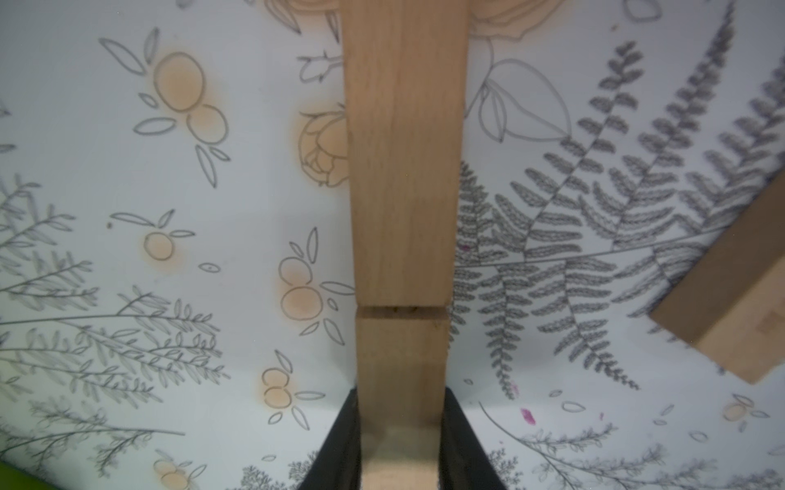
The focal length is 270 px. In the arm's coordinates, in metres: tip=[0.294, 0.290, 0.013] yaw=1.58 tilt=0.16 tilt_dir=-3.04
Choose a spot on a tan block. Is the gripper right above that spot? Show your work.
Tan block: at (401, 352)
Where the gripper would land: (398, 403)
Error right in the picture ≈ 0.001 m
Error up in the picture ≈ 0.029 m
Picture right, in the arm's axes = (cos(yaw), sin(yaw)) = (cos(1.58), sin(1.58)) = (-0.009, 1.000)
Picture up, in the arm's axes = (-sin(yaw), cos(yaw)) = (-1.000, -0.009)
Move = error right × picture right + error up × picture up = 0.001 × (-0.009, 1.000) + 0.029 × (-1.000, -0.009) = (-0.029, 0.001) m
Target = tip + move = (0.294, 0.290) + (-0.029, 0.001) = (0.265, 0.291) m
Distance to move = √((-0.029)² + 0.001²) = 0.029 m
Lined up (within 0.02 m)? 0.029 ≥ 0.02, so no
